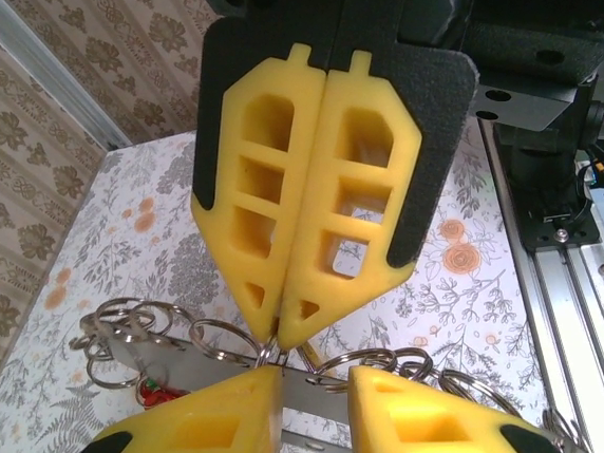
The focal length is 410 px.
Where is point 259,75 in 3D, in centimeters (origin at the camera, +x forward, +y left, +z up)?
(8.1, 0.8, 3.0)

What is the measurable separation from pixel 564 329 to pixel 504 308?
0.178 feet

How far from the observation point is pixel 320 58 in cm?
7.7

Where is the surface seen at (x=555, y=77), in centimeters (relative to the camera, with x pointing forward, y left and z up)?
(9.8, -6.1, 3.6)

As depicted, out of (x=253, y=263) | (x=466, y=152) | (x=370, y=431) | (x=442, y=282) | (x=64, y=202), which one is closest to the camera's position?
(x=370, y=431)

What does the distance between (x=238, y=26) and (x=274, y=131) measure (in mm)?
23

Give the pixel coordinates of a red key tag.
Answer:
[154,396]

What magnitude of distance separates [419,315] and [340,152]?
389mm

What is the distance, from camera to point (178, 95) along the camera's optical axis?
0.819m

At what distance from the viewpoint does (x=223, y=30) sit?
0.269ft

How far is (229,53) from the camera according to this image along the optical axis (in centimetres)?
8.2

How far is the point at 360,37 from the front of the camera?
7.3 centimetres

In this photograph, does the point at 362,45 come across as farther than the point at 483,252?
No

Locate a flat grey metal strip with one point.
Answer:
(314,394)

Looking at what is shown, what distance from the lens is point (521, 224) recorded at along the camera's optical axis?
17.54 inches

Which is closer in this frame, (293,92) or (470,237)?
(293,92)

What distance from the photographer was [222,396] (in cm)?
7.5

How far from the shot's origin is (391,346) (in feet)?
1.399

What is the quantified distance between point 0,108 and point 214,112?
0.807 meters
